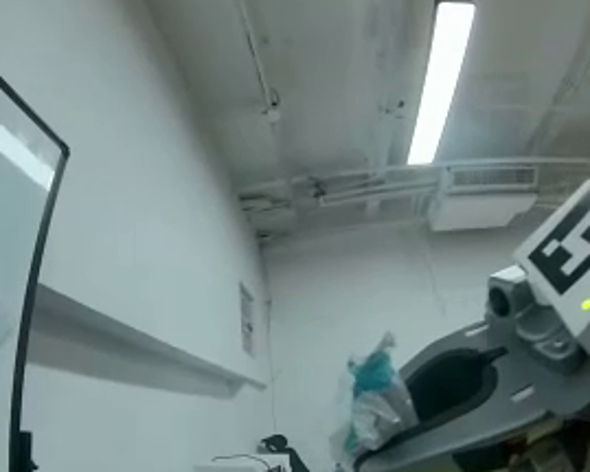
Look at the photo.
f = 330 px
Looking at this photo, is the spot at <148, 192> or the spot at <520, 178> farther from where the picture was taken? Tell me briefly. The spot at <520, 178> is more distant.
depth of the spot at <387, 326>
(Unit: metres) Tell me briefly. Looks like 3.34 meters.
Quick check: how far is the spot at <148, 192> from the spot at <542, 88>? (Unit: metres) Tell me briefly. That's roughly 3.41 meters.
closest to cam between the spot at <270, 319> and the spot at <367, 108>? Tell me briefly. Pretty sure it's the spot at <367, 108>.
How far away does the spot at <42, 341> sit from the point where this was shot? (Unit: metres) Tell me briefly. Close to 0.81 meters.
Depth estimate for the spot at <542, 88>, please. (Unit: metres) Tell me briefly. 2.71 meters, roughly.
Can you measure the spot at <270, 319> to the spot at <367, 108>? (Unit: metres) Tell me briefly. I'd say 2.31 meters.
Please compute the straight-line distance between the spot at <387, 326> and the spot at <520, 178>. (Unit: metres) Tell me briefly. Roughly 2.07 meters in a straight line.
